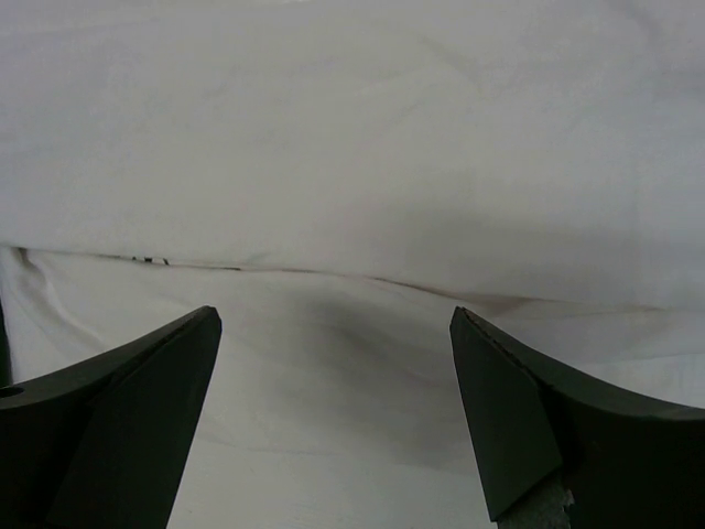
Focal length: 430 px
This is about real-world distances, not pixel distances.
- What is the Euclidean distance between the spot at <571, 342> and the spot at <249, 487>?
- The spot at <571, 342> and the spot at <249, 487> are 21.2 centimeters apart.
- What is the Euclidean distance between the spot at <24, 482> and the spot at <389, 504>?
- The spot at <24, 482> and the spot at <389, 504> are 22.9 centimeters apart.
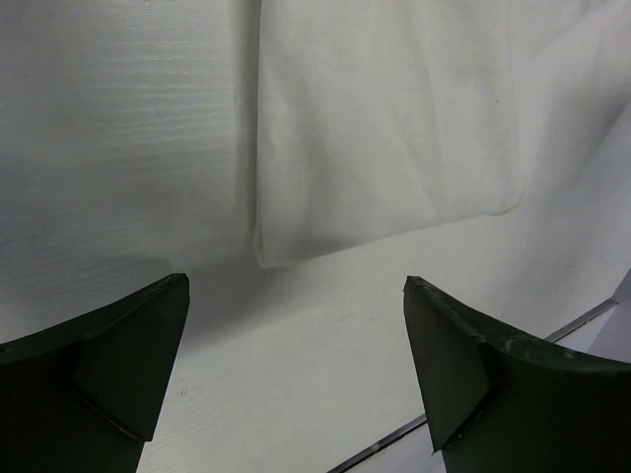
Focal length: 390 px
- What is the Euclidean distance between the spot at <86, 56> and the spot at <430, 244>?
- The spot at <86, 56> and the spot at <430, 244> are 20.8 centimeters apart.
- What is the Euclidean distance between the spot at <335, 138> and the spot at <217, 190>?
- The spot at <335, 138> and the spot at <217, 190> are 5.6 centimeters apart.
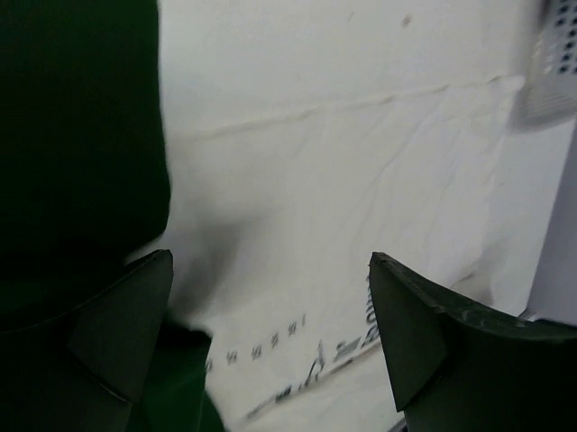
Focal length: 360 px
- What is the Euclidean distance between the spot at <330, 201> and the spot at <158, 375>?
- The spot at <330, 201> and the spot at <158, 375> are 15.8 centimeters apart.
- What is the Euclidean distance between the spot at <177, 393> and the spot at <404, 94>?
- The spot at <177, 393> and the spot at <404, 94> are 25.6 centimeters apart.
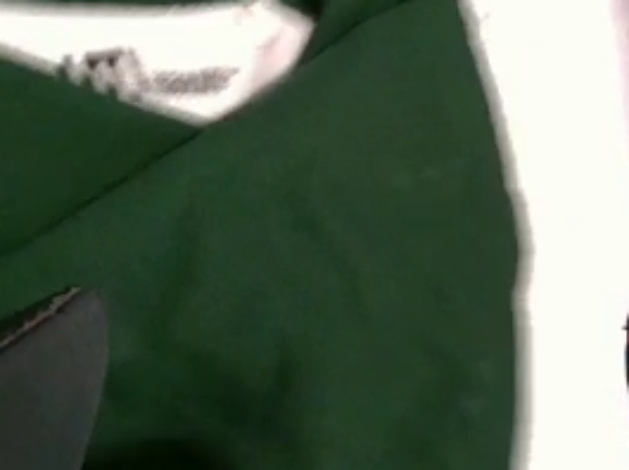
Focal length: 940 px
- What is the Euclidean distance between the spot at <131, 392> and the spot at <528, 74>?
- The spot at <131, 392> and the spot at <528, 74> are 21.0 centimeters apart.
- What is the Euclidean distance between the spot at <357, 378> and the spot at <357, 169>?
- The spot at <357, 378> and the spot at <357, 169> are 5.6 centimeters apart.
